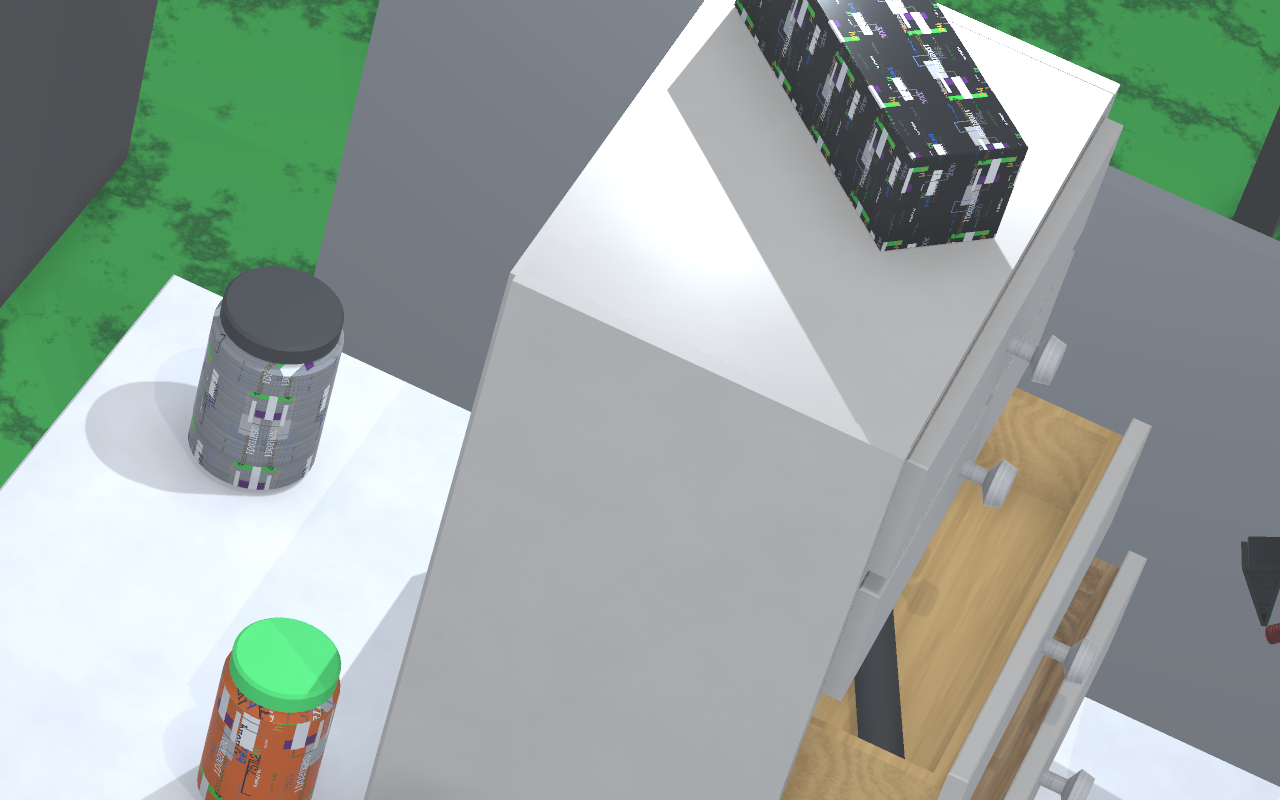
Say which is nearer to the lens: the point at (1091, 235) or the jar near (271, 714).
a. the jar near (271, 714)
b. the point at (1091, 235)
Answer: a
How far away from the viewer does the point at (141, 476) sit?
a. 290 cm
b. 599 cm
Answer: a
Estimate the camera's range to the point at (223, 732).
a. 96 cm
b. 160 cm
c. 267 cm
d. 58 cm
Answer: c
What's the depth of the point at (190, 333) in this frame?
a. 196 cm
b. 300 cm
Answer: b
